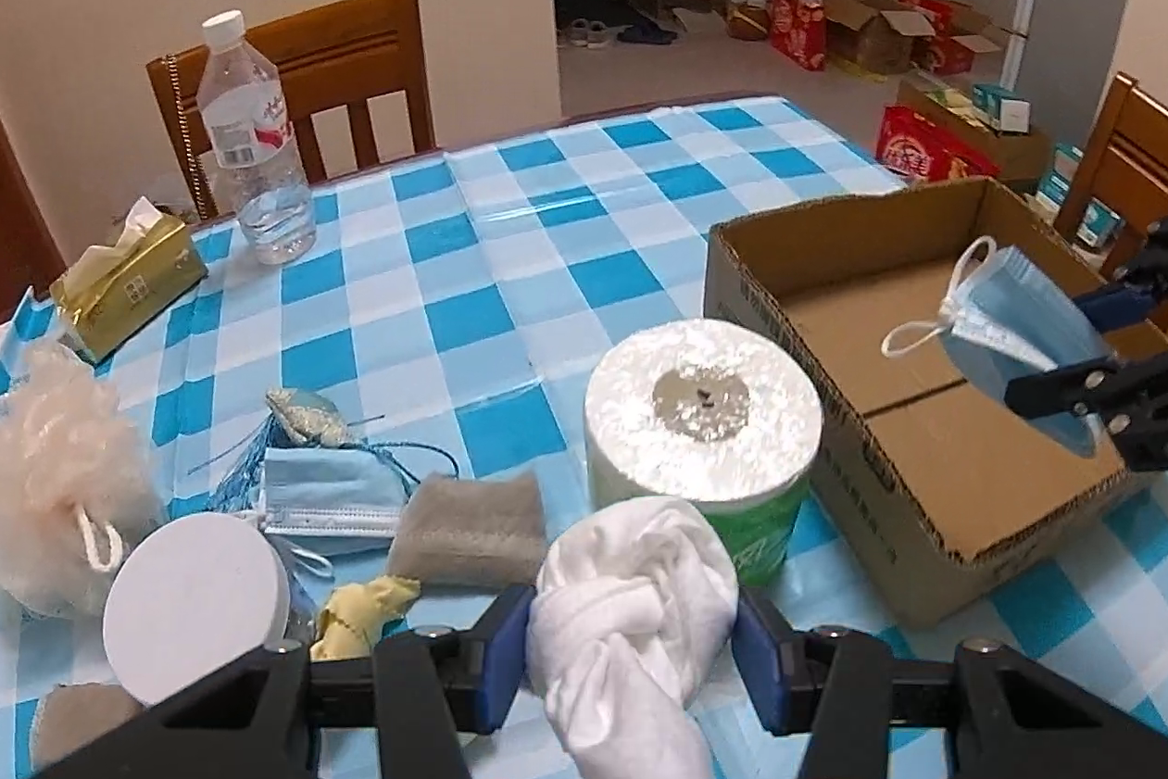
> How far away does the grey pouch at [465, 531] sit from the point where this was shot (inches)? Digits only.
13.0
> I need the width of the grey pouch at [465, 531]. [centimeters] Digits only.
5.3
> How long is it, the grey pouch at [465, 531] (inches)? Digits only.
3.0
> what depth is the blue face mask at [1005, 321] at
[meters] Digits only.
0.235
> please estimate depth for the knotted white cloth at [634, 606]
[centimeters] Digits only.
13.6
